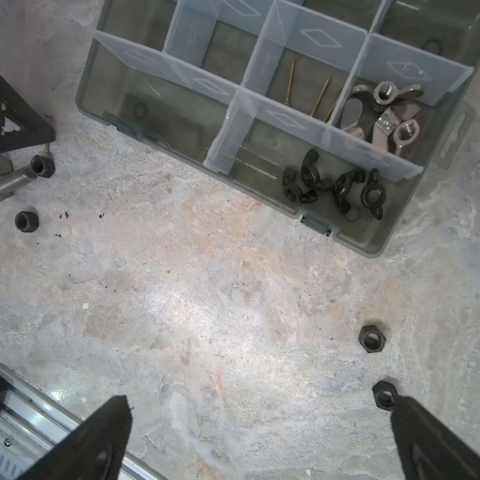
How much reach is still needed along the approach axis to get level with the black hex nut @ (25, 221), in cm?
The black hex nut @ (25, 221) is 24.8 cm ahead.
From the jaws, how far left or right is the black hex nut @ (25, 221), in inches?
10.8 in left or so.
